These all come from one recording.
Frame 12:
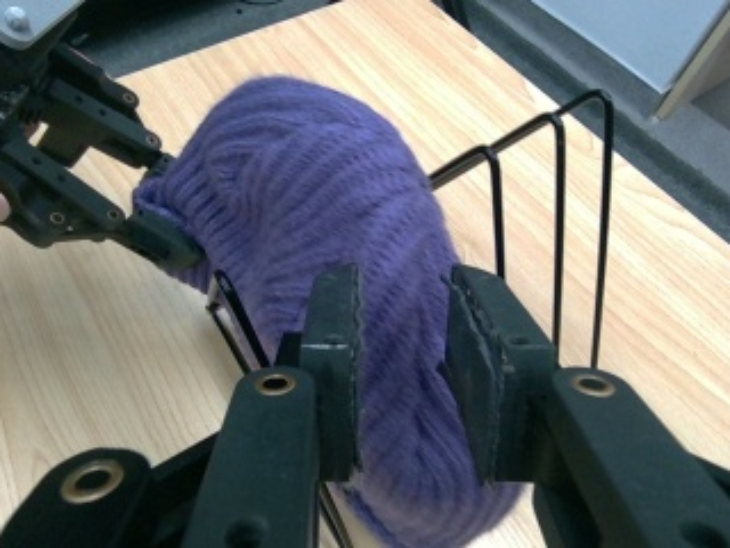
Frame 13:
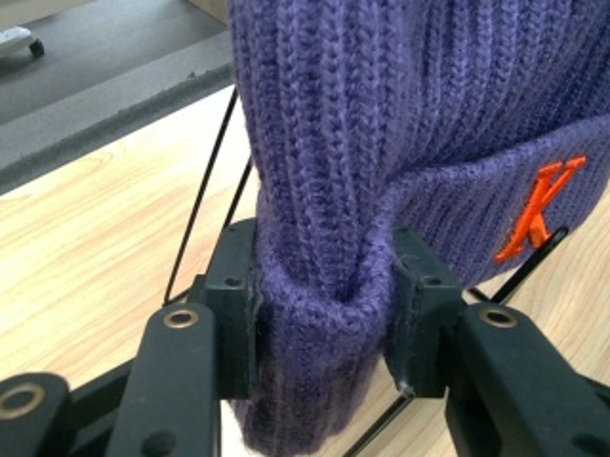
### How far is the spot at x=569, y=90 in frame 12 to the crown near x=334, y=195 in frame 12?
About 142.0 cm apart.

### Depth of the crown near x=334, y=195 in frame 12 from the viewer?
Estimated at 15.5 cm.

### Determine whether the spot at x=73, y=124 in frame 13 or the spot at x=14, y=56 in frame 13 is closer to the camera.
That would be the spot at x=73, y=124 in frame 13.

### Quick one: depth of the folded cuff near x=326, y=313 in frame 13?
That's 7.4 cm.

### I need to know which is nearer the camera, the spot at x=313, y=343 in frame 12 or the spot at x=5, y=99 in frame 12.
Pretty sure it's the spot at x=313, y=343 in frame 12.

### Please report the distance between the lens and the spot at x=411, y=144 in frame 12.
Looks like 41.0 cm.

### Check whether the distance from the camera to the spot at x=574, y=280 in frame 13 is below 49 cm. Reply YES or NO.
YES

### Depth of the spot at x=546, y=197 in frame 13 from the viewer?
Estimated at 11.6 cm.

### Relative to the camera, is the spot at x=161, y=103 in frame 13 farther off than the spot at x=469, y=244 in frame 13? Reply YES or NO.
YES

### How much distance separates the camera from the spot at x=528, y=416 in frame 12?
Close to 7.7 cm.

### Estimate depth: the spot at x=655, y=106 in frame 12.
Roughly 127.7 cm from the viewpoint.

